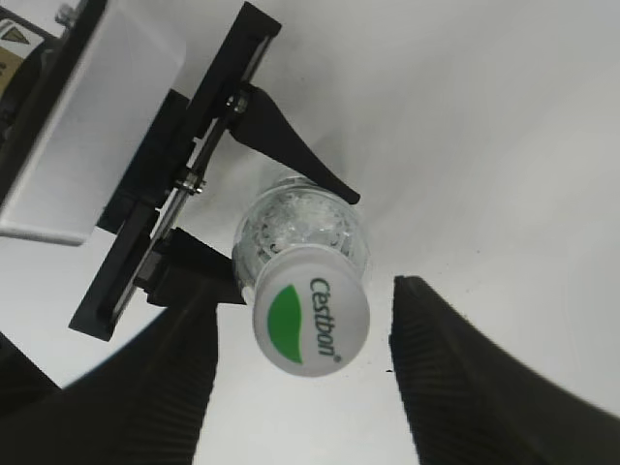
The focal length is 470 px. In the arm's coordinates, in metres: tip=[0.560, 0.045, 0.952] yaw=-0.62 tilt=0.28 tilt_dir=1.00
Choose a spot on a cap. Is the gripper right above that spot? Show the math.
Cap: pixel (311, 319)
Spot straight below the gripper: (307, 311)
Gap right in the picture: about 0.000 m
Gap up in the picture: about -0.002 m
Picture right, in the arm's axes = (cos(yaw), sin(yaw)) = (cos(-0.62), sin(-0.62)) = (0.814, -0.581)
Picture up, in the arm's axes = (-sin(yaw), cos(yaw)) = (0.581, 0.814)
Move = gap right * picture right + gap up * picture up = 0.000 * (0.814, -0.581) + (-0.002) * (0.581, 0.814) = (-0.001, -0.002) m
Goal = tip + move = (0.560, 0.045) + (-0.001, -0.002) = (0.559, 0.043) m
Distance to move = sqrt((-0.001)^2 + (-0.002)^2) = 0.002 m
Lined up (within 0.02 m)? 0.002 < 0.02, so yes
